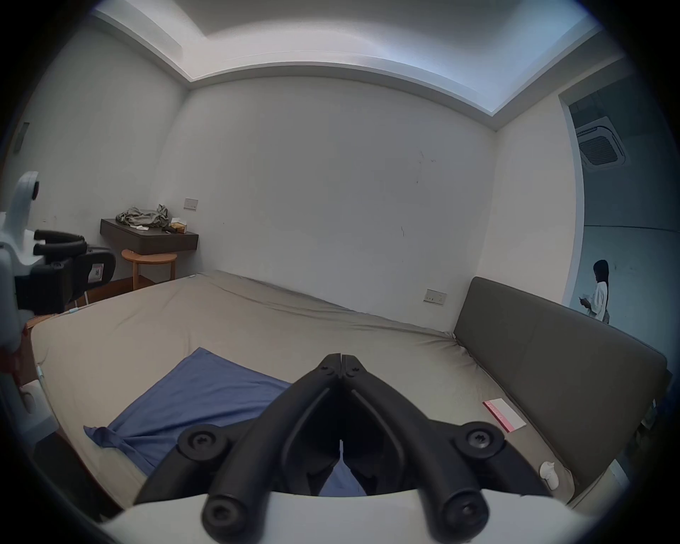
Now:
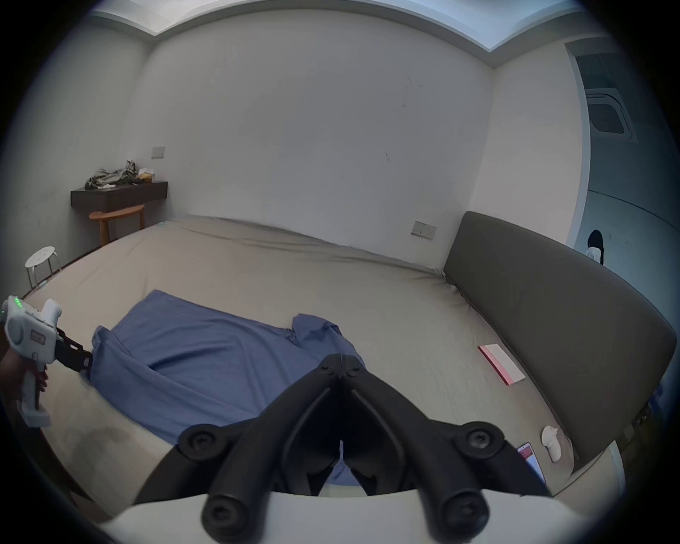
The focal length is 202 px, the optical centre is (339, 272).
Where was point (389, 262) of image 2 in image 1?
[404, 328]
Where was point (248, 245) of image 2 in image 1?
[277, 310]
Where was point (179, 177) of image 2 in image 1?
[210, 232]
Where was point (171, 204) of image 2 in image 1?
[201, 257]
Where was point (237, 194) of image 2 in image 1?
[265, 258]
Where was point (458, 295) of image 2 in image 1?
[467, 356]
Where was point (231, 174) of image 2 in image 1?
[260, 238]
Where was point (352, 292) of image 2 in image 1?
[373, 359]
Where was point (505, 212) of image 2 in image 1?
[508, 276]
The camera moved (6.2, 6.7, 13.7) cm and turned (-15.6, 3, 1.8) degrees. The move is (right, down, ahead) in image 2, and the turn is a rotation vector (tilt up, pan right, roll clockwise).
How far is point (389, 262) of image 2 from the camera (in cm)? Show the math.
Match in image 1: (404, 328)
Lens distortion: small
Corrected for the turn = (404, 328) rotated by (15.6, -3, -1.8) degrees = (391, 269)
Disparity in y = 269 - 262 = 7 px, too small to triangulate
Estimated depth ≈ 127.3 cm
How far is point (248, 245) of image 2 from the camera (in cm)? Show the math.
Match in image 1: (277, 310)
Lens distortion: too large to triangulate
Estimated depth ≈ 96.7 cm
